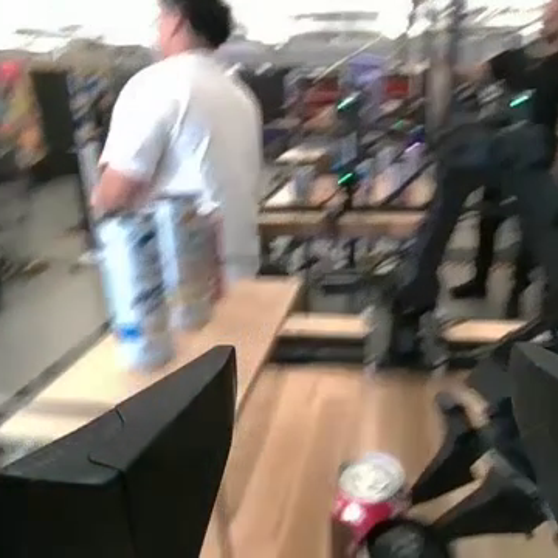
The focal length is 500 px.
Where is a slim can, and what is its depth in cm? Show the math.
Position in the image: (127, 234)
Edge pixels: (122, 216), (146, 369)
Apparent span = sqrt((146 - 122)**2 + (369 - 216)**2) = 155 px
True span ~ 15.5 cm
Distance = focal length * true span / apparent span = 500 * 15.5 / 155 = 50.0 cm
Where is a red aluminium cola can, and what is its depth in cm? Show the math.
Position in the image: (372, 501)
Edge pixels: (334, 505), (409, 505)
Apparent span = 409 - 334 = 75 px
True span ~ 6.3 cm
Distance = focal length * true span / apparent span = 500 * 6.3 / 75 = 42.0 cm
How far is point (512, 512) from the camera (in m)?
0.379
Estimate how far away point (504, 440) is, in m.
0.408
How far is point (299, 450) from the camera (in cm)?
61.9
